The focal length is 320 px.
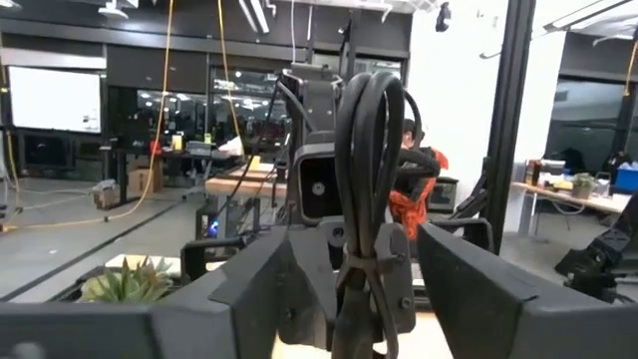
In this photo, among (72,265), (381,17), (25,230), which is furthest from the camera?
(381,17)

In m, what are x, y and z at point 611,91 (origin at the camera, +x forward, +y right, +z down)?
(4.179, 3.782, -1.195)

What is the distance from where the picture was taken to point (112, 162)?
147.37 inches

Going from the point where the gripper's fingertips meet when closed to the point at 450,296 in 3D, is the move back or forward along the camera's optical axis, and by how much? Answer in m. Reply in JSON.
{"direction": "back", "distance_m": 0.026}

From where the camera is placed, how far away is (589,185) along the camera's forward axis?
2.94 metres

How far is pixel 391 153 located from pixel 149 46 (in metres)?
4.62

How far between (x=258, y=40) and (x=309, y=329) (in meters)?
4.30

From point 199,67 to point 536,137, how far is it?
4132mm

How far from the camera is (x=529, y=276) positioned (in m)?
0.07

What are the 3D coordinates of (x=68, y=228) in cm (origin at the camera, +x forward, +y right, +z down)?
(295.8, -235.0, 42.7)

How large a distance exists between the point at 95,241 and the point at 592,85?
19.486 feet

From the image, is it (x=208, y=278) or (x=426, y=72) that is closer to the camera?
(x=208, y=278)

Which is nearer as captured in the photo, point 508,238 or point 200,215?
point 200,215

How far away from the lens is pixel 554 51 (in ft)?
12.12

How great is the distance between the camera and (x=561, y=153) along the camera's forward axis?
166.45 inches

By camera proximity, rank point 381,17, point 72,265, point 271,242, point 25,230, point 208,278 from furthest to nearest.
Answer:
point 381,17 > point 25,230 > point 72,265 > point 271,242 > point 208,278

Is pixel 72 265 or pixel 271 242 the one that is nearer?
pixel 271 242

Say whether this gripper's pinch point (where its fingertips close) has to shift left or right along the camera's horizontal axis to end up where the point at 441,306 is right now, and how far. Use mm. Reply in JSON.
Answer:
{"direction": "right", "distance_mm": 22}

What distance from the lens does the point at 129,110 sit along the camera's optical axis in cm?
378.9

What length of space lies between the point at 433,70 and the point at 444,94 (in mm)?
326

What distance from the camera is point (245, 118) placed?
4080 millimetres

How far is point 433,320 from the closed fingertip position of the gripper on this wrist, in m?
0.55

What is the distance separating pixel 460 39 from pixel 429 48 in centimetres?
36.6

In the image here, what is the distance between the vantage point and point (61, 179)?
432.2cm

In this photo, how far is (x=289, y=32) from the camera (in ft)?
13.03

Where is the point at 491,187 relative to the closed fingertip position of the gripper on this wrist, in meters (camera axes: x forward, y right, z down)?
(0.465, 0.294, -0.010)

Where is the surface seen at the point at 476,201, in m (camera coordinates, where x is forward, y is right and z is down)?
(0.583, 0.279, 0.035)
